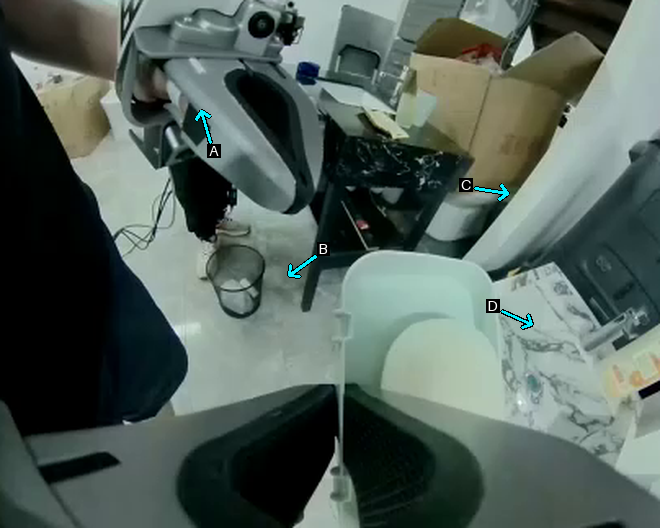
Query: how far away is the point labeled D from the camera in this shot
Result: Looks like 51.1 centimetres.
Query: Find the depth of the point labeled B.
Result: Its depth is about 129.2 centimetres.
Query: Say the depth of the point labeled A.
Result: The camera is 10.2 centimetres from the point labeled A.
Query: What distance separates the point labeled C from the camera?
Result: 103.3 centimetres from the camera.
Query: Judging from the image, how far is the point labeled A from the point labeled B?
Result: Looks like 120.7 centimetres.
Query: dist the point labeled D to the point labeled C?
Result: Looks like 81.3 centimetres.
